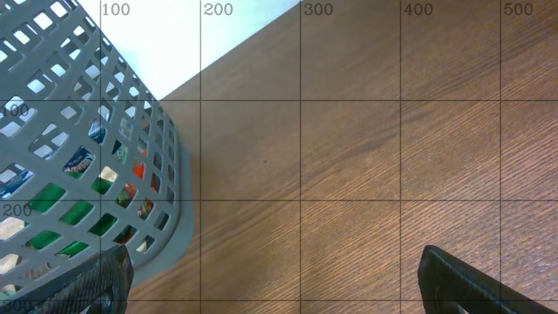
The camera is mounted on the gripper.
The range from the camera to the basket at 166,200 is 28 centimetres.
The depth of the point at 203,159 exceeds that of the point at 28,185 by 20 centimetres.
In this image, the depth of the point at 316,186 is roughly 27 centimetres.
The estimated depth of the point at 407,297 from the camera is 18 centimetres.
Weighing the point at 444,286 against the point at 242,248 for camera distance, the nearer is the point at 444,286.
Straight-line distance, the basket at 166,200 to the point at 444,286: 25 centimetres.
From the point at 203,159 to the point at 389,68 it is 26 centimetres.
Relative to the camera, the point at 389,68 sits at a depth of 33 centimetres.
